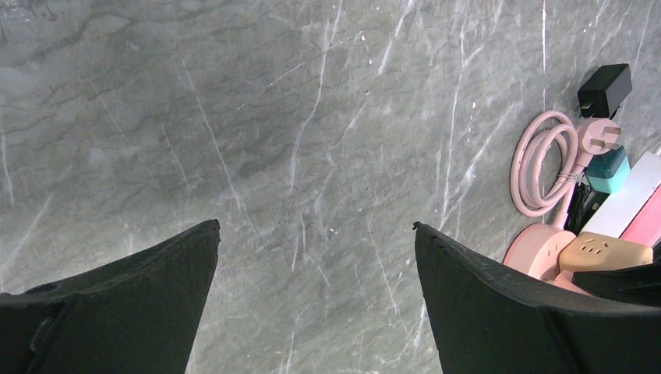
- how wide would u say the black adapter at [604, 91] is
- 6 centimetres.
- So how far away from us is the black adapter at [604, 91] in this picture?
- 34 centimetres.
